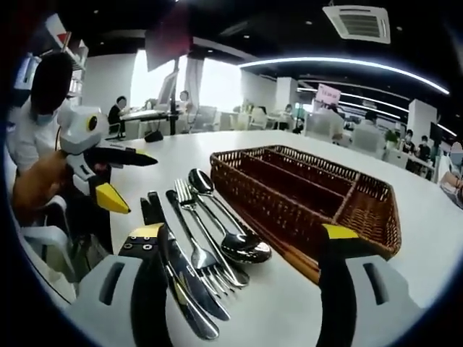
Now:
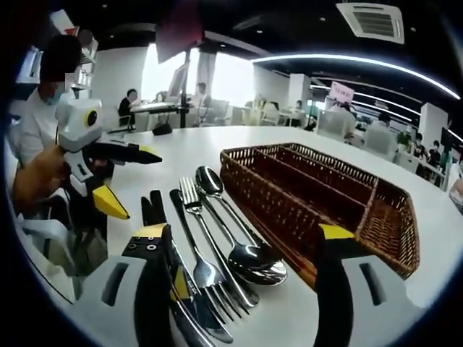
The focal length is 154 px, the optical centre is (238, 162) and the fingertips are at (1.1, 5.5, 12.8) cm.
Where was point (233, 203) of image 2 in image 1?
[223, 200]
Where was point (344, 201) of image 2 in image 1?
[326, 194]
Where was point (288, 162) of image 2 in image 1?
[272, 162]
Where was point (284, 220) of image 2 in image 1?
[268, 212]
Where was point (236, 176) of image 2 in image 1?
[225, 176]
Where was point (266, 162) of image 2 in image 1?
[252, 163]
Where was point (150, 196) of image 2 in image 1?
[148, 197]
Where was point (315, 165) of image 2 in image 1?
[299, 164]
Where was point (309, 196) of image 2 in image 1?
[292, 191]
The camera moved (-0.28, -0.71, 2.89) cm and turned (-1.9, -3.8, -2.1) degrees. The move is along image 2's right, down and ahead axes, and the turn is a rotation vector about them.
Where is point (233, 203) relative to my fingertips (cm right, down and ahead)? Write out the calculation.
Same point in image 1: (223, 200)
Lens distortion: small
With the camera's turn undone = (223, 200) rotated by (1.9, 3.8, 2.1) degrees = (232, 194)
Disparity in y = 194 - 203 = -9 px, too small to triangulate
Depth ~ 22.7 cm
Right of the camera ~ -0.8 cm
Down from the camera ~ 6.3 cm
From the fingertips = (right, down, depth) - fingertips = (-0.8, 6.3, 22.7) - (1.1, 5.5, 12.8) = (-1.9, 0.8, 9.9) cm
Between the fingers? no
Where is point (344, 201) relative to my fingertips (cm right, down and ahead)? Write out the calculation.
Same point in image 1: (326, 194)
Lens distortion: too large to triangulate
Depth ~ 17.7 cm
Right of the camera ~ 15.2 cm
Down from the camera ~ 5.6 cm
From the fingertips = (right, down, depth) - fingertips = (15.2, 5.6, 17.7) - (1.1, 5.5, 12.8) = (14.1, 0.1, 4.9) cm
Between the fingers? no
